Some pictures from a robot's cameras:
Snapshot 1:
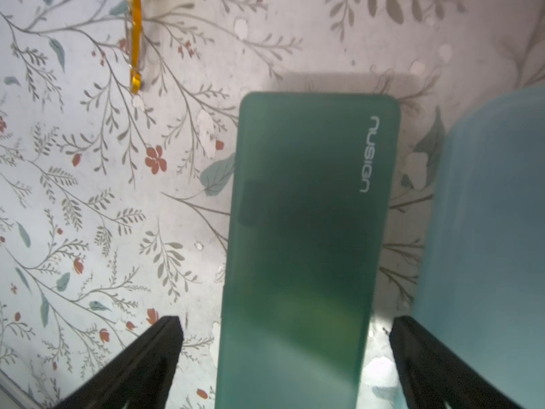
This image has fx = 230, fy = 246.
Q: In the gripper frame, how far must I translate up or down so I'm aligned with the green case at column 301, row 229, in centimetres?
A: up 2.9
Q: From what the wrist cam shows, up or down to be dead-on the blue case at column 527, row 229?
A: up
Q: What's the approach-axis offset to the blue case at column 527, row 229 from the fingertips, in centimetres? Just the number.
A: 1.8
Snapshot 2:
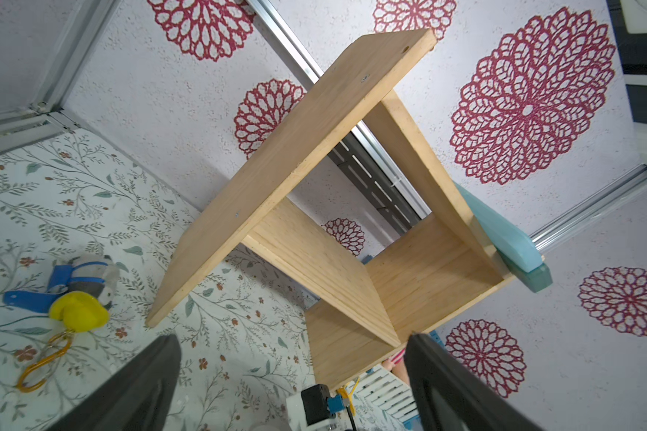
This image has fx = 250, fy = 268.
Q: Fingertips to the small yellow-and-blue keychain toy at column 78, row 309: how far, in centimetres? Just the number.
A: 32.1
